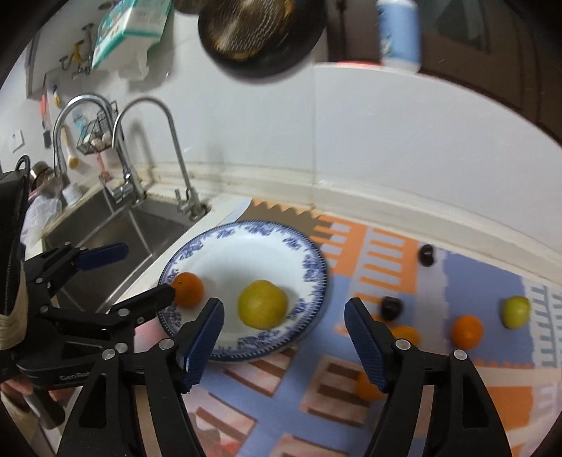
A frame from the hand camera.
> Quick check: width of the yellow-green fruit?
A) 14 millimeters B) 48 millimeters C) 8 millimeters D) 26 millimeters
B
> Is the yellow-green fruit or the blue-and-white plate the nearer one?
A) the blue-and-white plate B) the yellow-green fruit
B
